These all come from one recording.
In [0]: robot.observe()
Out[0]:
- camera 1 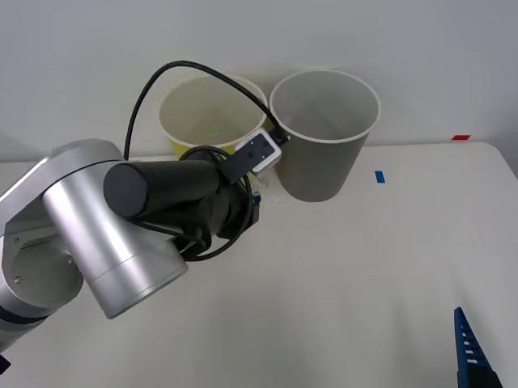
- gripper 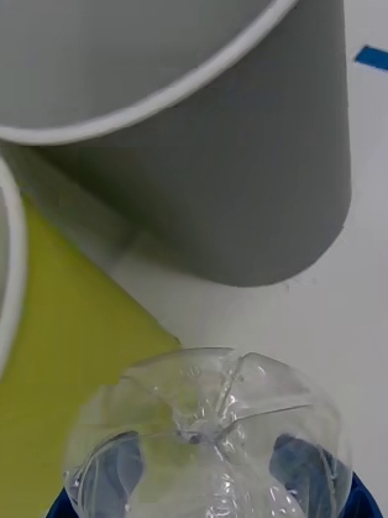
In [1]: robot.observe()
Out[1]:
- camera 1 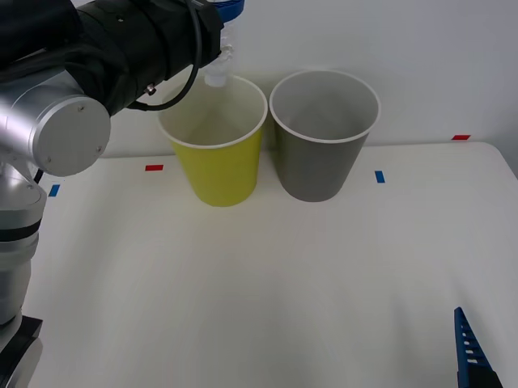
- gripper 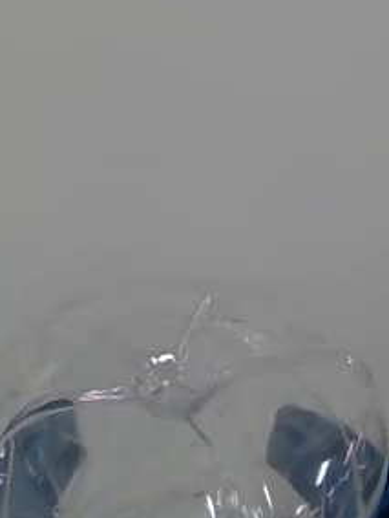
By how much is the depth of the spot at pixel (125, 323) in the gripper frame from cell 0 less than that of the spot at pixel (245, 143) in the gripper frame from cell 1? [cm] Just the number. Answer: 7.1
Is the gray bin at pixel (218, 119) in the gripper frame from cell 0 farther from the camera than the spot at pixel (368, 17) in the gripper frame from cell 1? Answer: No.
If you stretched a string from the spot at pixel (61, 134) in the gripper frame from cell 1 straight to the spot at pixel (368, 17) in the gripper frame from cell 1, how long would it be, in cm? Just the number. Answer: 16.7
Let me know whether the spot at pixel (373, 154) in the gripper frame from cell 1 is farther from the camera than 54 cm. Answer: No.
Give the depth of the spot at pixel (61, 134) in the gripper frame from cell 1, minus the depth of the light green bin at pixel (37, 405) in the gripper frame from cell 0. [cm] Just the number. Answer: 12.8
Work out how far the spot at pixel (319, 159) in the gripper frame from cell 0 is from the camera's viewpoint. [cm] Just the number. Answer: 27.4
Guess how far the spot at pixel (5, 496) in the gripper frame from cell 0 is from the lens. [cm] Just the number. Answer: 19.8
